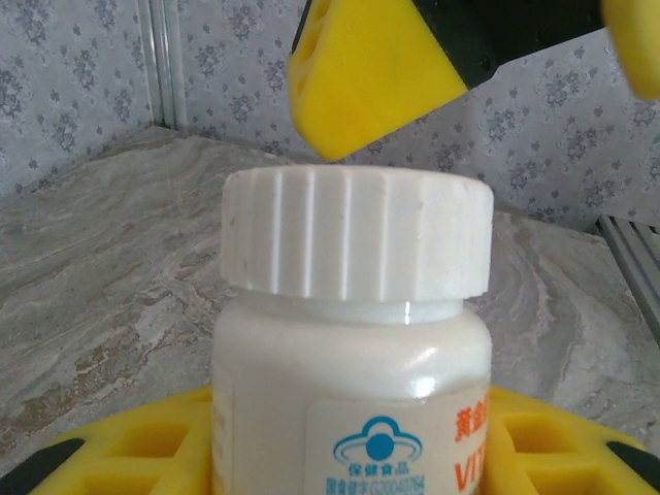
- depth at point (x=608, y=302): 45.6 centimetres
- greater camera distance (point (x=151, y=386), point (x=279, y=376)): point (x=151, y=386)
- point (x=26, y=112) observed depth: 45.8 centimetres
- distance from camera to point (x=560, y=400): 34.1 centimetres
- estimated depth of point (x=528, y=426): 6.7 centimetres
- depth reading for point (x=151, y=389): 29.7 centimetres
